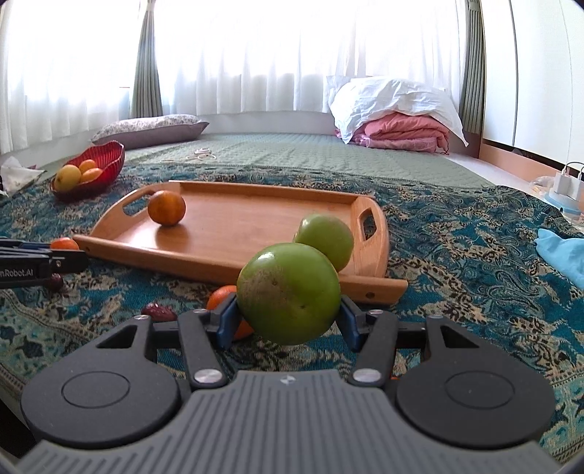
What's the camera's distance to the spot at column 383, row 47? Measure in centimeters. 136 centimeters.
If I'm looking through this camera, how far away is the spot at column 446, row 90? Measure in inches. 55 inches.
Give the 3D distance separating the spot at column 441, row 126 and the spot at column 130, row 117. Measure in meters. 1.90 meters.
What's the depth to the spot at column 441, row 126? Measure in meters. 1.18 meters.
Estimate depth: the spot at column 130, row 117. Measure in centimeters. 149 centimeters.
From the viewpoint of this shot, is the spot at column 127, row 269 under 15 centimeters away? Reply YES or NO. NO.
